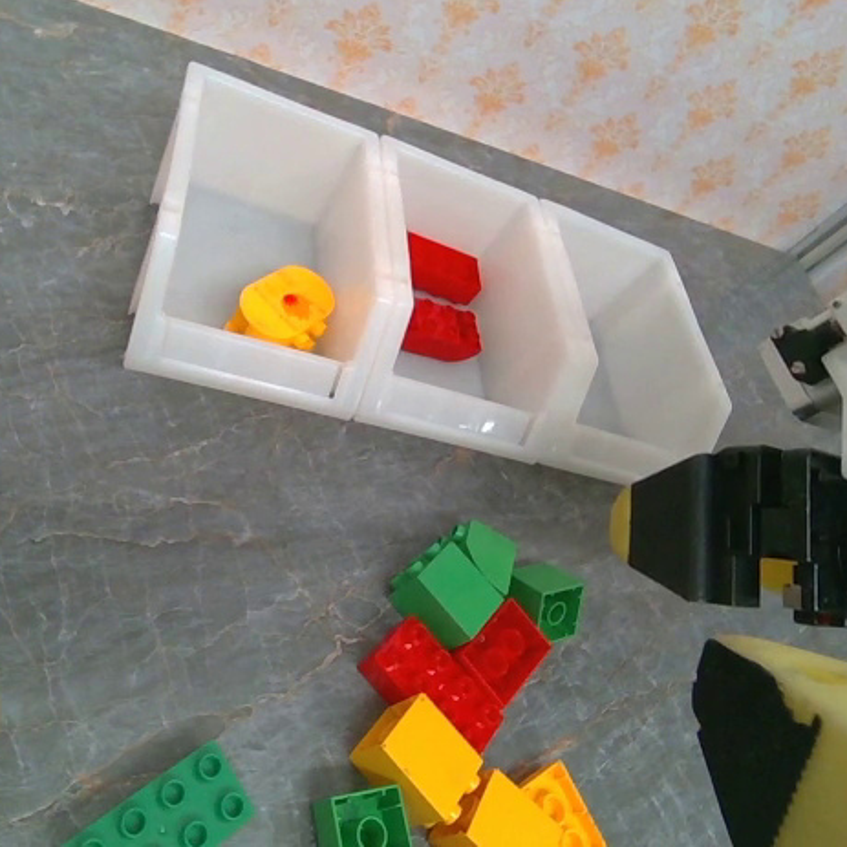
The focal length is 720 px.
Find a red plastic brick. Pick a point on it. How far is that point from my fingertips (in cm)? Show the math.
Where the fingertips would meet: pixel (338, 676), depth ≈ 9.4 cm
Red plastic brick: pixel (503, 655), depth ≈ 34.9 cm
Forward = object depth − fingertip depth = 34.9 − 9.4 = 25.5 cm
Right of the fingertips ≈ 8.4 cm
Down from the fingertips ≈ 8.5 cm
Distance = √(forward² + right² + down²) = √(25.5² + 8.4² + 8.5²) = 28.2 cm
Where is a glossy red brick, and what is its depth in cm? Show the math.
Location: (408, 664)
Edge pixels: (384, 642), (485, 743)
Apparent span = √((485 − 384)² + (743 − 642)²) = 143 px
True span ≈ 6.3 cm
Depth = focal length × true span ÷ apparent span = 720 × 6.3 ÷ 143 = 31.7 cm
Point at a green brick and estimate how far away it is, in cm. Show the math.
Location: (547, 591)
Edge pixels: (526, 565), (577, 623)
Apparent span = √((577 − 526)² + (623 − 565)²) = 77 px
True span ≈ 4.1 cm
Depth = focal length × true span ÷ apparent span = 720 × 4.1 ÷ 77 = 38.3 cm
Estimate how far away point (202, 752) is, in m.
0.27
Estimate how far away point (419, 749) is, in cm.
29.6
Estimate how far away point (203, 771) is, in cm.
26.9
